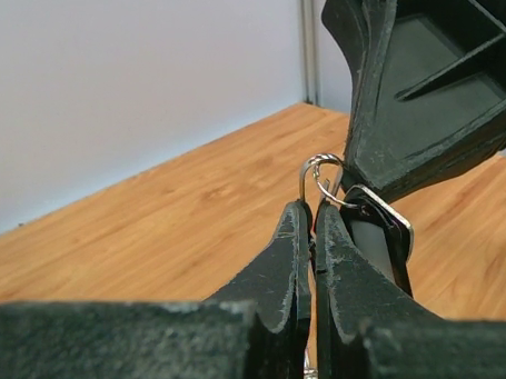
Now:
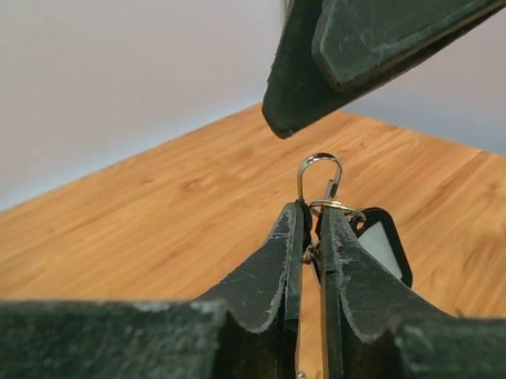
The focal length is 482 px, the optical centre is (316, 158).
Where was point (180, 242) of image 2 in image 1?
[201, 251]
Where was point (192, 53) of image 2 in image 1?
[212, 65]
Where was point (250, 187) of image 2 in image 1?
[270, 196]
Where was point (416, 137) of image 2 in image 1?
hidden
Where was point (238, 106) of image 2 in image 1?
[258, 116]
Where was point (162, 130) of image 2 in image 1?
[183, 141]
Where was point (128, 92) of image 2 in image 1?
[149, 104]
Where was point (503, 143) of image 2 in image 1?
out of view
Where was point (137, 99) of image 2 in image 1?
[158, 111]
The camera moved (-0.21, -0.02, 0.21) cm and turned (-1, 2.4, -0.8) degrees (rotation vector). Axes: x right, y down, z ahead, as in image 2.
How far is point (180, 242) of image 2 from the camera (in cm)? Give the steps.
In image 1: (201, 251)
Lens distortion: small
Corrected for the turn = (201, 251) rotated by (1, -2.4, 0.8) degrees = (179, 242)
Disparity in x = 179 - 180 = -1 px, too small to triangulate
Estimated depth: about 58.2 cm
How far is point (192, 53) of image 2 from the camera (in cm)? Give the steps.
In image 1: (212, 65)
Lens distortion: small
Corrected for the turn = (212, 65) rotated by (1, -2.4, 0.8) degrees = (192, 54)
Disparity in y = 54 - 53 = 1 px, too small to triangulate
Estimated depth: about 85.4 cm
